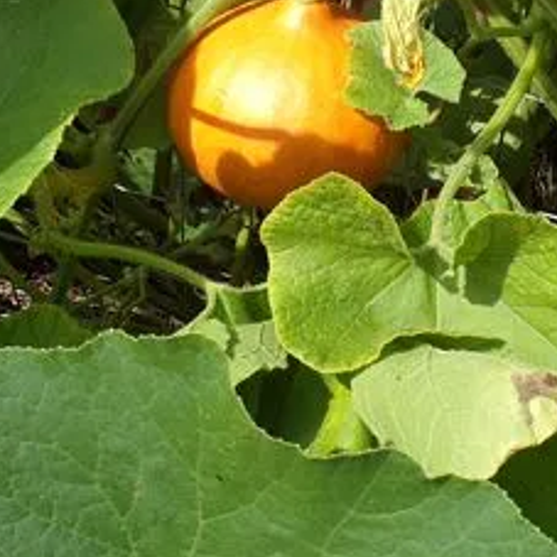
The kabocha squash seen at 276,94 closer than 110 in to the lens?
Yes
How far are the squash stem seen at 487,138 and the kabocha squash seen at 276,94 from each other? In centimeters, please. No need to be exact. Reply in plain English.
The actual distance between the squash stem seen at 487,138 and the kabocha squash seen at 276,94 is close to 14 cm.
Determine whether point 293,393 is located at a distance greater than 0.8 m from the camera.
Yes
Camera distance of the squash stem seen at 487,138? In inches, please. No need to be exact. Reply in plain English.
Seen from the camera, the squash stem seen at 487,138 lies at a depth of 67 in.
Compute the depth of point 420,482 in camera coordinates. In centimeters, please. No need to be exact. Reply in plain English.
The depth of point 420,482 is 150 cm.
